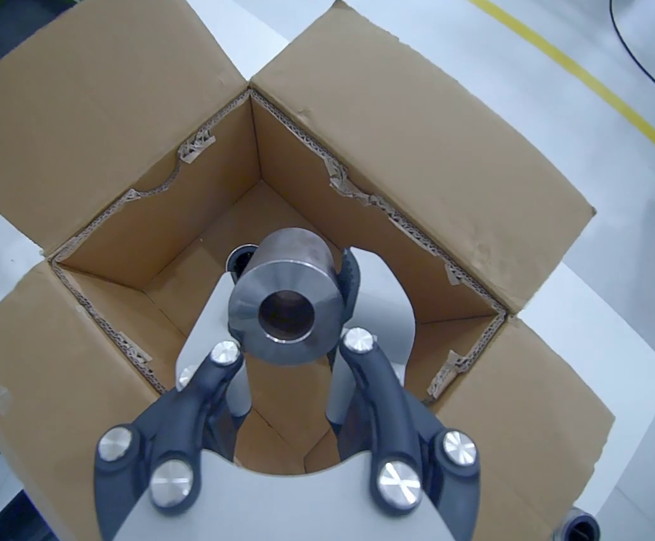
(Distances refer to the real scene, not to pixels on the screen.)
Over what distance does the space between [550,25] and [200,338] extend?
2253 mm

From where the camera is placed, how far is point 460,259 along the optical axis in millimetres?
250

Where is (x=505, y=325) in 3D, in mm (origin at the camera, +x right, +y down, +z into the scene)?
(140, 44, 247)

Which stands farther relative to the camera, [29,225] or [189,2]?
[189,2]

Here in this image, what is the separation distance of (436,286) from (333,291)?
0.729ft

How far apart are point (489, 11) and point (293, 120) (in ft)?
6.150

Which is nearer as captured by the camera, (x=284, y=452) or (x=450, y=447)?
(x=450, y=447)

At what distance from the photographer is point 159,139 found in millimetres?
240

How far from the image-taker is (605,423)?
0.237 metres

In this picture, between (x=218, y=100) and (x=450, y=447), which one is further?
(x=218, y=100)

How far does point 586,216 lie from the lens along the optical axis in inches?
10.38

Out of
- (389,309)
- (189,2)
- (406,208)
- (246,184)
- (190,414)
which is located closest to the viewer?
(190,414)

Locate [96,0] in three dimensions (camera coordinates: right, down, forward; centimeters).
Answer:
(-17.4, -20.6, 19.9)

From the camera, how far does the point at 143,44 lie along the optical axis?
22.1cm

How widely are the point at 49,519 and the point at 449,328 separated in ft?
1.182

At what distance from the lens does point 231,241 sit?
385 millimetres

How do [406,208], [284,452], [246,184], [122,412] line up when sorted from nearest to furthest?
[122,412] < [406,208] < [284,452] < [246,184]

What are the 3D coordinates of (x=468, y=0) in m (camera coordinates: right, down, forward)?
(0.701, -1.339, 1.478)

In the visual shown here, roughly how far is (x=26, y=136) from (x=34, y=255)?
240mm

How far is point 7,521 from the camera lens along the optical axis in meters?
0.443

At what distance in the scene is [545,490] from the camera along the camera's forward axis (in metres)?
0.217

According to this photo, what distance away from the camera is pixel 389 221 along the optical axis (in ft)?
0.863

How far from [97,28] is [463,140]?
304 millimetres
